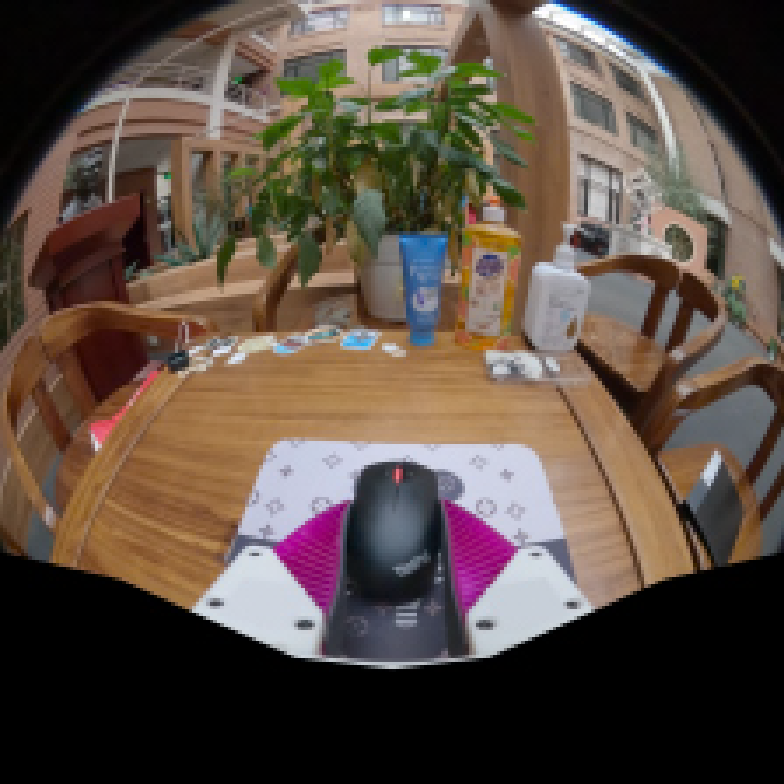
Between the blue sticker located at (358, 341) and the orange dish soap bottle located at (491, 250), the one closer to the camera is the orange dish soap bottle.
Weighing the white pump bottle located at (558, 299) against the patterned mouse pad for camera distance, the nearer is the patterned mouse pad.
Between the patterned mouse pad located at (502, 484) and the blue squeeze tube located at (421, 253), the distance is 290 mm.
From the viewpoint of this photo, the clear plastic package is 379 mm away.
